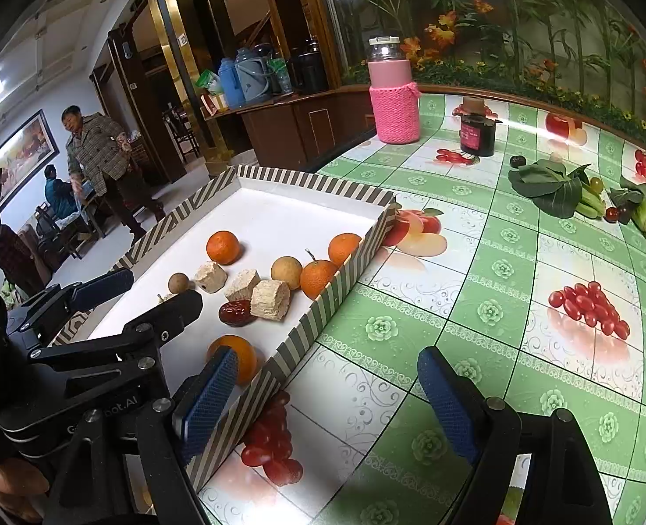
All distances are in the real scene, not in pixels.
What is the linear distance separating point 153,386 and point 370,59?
18.31 inches

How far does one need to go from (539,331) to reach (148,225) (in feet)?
9.756

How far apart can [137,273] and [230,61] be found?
1600 mm

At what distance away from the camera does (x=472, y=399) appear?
2.74 inches

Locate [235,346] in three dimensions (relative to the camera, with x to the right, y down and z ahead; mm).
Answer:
(-55, 53, 158)

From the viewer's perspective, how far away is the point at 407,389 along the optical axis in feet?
0.467

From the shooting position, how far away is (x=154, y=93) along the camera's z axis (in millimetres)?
2514

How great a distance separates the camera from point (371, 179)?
1.085 feet

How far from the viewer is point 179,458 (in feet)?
0.162

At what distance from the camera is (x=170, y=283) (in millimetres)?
220

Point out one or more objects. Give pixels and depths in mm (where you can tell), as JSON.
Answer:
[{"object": "person", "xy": [101, 163]}, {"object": "dark jar", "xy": [476, 133], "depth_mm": 318}, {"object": "pink-sleeved bottle", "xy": [393, 93], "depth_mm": 343}, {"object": "green fruit-print tablecloth", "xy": [516, 303], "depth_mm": 163}, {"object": "red date", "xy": [234, 312], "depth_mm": 191}]

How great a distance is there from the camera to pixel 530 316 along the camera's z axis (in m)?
0.151

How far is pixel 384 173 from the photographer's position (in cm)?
34.0

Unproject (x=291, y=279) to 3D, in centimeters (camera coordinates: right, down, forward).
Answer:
(-2.4, 1.3, 20.1)

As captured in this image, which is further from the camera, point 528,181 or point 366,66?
point 366,66

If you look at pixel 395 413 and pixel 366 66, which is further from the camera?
pixel 366 66

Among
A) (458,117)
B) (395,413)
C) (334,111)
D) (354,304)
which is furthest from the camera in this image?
(334,111)
